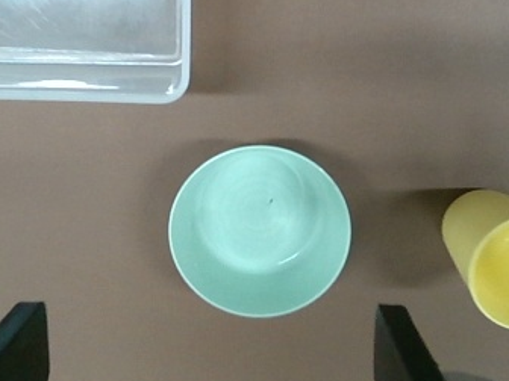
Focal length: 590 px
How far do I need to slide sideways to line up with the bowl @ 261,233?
2.0cm to the right.
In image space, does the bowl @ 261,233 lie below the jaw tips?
No.
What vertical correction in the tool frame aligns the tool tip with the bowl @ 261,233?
4.5cm down.
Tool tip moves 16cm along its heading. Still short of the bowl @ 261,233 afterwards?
Yes.
